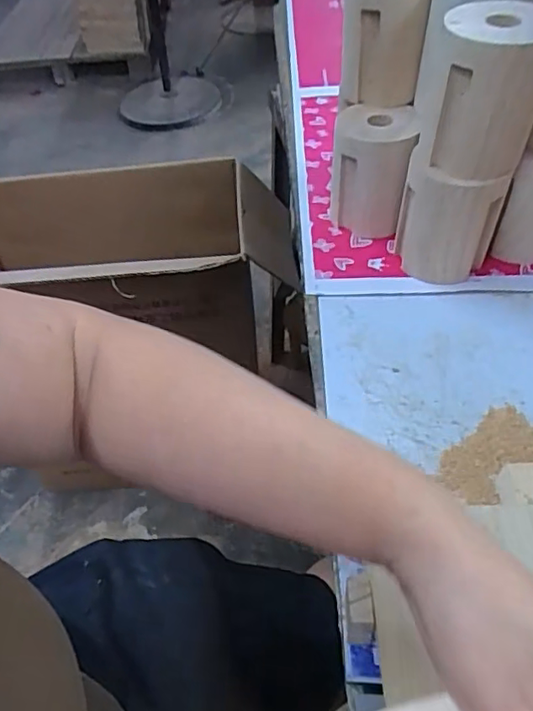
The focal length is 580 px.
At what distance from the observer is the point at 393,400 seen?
45.0 cm

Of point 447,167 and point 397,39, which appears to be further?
point 397,39

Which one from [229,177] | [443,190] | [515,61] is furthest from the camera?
[229,177]

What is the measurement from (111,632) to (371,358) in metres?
0.29

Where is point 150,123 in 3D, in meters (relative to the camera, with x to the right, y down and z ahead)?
(-0.478, -0.950, 2.337)

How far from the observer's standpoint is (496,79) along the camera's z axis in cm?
41.7

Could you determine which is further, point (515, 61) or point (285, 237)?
point (285, 237)

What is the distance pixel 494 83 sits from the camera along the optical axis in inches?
16.55

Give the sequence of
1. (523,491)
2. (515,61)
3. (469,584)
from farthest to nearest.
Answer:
1. (515,61)
2. (523,491)
3. (469,584)

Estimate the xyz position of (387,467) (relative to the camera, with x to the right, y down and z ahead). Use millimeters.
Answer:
(48, 45, 235)

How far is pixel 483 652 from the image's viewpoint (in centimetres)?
19.6

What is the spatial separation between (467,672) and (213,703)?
270 mm

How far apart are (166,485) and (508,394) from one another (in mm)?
304

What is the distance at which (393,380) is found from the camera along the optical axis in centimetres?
46.4

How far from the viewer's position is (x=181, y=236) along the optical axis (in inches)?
40.17

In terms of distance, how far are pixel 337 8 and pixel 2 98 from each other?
1938 millimetres

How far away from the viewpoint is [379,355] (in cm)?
48.3

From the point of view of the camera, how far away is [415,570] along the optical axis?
21.3 cm

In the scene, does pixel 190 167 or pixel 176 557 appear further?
pixel 190 167

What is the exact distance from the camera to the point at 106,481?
114.5 centimetres

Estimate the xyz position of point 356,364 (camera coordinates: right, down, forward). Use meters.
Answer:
(0.072, 0.008, 0.475)

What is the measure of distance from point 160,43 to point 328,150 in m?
1.81
